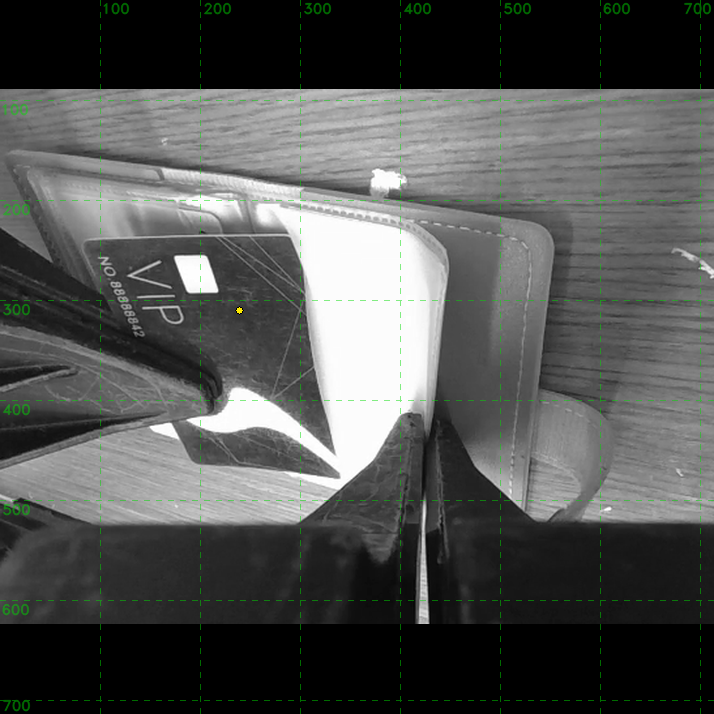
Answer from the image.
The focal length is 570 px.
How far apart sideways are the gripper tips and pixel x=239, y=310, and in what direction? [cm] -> Left: 4.9 centimeters
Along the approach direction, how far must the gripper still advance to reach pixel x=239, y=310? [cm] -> 2.4 centimeters
